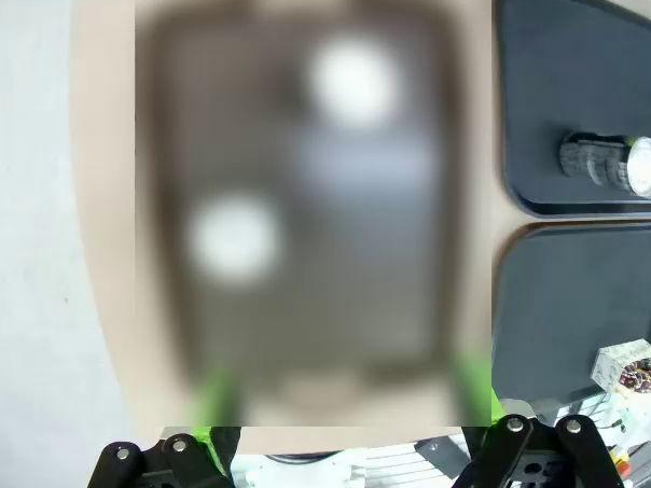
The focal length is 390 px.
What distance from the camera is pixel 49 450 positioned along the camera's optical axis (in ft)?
4.575

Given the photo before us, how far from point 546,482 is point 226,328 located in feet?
1.114

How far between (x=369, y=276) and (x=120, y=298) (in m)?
0.256

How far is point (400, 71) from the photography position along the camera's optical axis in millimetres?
325

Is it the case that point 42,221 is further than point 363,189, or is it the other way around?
point 42,221

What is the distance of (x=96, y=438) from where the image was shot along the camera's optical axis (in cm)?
139.9

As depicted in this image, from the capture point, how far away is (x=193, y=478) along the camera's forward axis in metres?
0.079

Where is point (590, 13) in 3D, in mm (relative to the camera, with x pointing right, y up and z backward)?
(301, 273, -318)

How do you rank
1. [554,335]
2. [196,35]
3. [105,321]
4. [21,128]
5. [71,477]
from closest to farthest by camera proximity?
[196,35]
[105,321]
[554,335]
[21,128]
[71,477]

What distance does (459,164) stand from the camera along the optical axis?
0.356m

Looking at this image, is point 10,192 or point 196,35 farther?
point 10,192

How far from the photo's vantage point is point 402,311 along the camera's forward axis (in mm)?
392

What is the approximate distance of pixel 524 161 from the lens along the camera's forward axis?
0.361 m

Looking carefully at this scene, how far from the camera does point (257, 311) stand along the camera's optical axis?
37.6 cm

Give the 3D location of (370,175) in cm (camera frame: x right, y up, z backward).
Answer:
(4.0, 6.3, -34.9)

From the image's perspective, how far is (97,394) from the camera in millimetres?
1337

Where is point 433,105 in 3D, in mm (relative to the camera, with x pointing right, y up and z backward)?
(99, 130, -337)

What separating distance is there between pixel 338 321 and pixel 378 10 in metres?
0.302

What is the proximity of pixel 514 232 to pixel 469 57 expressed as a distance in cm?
18.7

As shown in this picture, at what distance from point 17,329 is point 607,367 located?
6.084 ft

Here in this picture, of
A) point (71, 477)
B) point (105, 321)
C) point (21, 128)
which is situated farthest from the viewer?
point (71, 477)

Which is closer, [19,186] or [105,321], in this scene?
[105,321]

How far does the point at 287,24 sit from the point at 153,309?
30.1 centimetres
